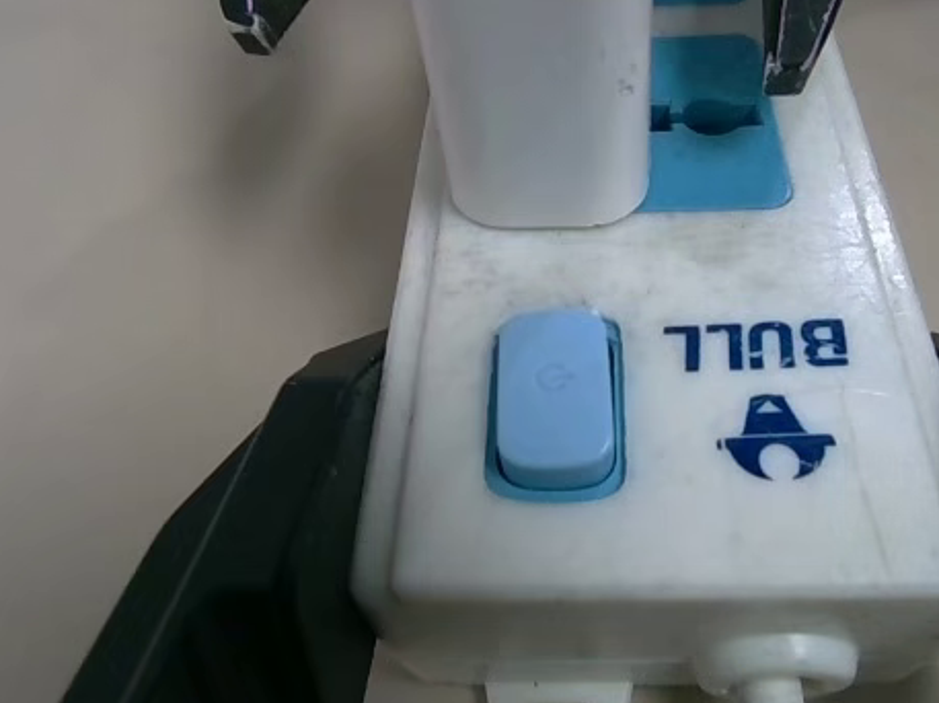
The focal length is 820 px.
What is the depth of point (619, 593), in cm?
6.8
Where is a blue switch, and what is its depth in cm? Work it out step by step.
Location: (553, 405)
Edges: (554, 311), (554, 490)
Apparent size = 490 - 311 = 179 px
Physical size: about 1.7 cm
Depth = focal length * physical size / apparent size = 820 * 1.7 / 179 = 7.8 cm
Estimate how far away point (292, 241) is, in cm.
13.7
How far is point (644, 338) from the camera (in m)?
0.082
